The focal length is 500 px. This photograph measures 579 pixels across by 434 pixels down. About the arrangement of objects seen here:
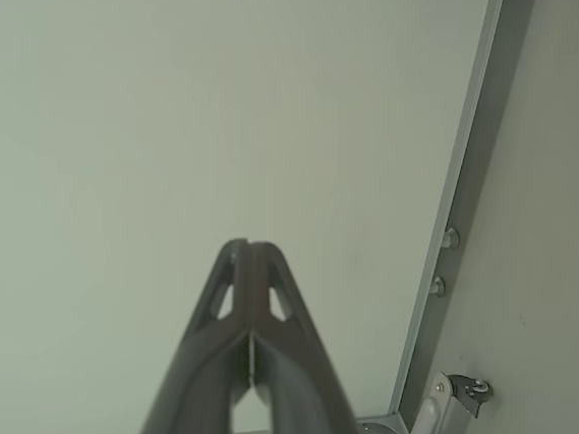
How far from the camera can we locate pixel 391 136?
77.8 centimetres

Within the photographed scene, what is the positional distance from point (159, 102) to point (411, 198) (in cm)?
41.3

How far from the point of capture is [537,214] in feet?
2.394

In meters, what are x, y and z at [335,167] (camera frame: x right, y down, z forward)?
(0.067, -0.074, 0.784)

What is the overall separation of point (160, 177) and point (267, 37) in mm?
241

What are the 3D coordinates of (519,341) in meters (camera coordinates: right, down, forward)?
(0.332, 0.181, 0.766)

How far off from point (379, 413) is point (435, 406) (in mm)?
179

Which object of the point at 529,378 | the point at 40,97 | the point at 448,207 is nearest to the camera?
the point at 40,97

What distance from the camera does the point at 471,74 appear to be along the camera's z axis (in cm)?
75.4

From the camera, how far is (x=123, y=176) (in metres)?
0.722

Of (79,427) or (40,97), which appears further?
(79,427)

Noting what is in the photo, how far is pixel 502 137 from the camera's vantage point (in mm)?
800

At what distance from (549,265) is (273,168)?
39.5 cm

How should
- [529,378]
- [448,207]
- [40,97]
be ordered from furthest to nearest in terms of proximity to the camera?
[448,207]
[529,378]
[40,97]

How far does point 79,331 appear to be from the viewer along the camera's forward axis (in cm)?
81.5

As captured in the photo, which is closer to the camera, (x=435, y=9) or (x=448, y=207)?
(x=435, y=9)

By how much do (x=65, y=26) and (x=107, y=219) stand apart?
266 mm

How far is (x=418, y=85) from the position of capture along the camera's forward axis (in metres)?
0.748

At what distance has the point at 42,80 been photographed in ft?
2.105

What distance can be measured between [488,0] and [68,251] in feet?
2.229

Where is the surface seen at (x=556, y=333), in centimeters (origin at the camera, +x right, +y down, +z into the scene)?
(34.8, 15.4, 69.6)

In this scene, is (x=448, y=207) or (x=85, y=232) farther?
(x=448, y=207)

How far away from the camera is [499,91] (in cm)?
77.9
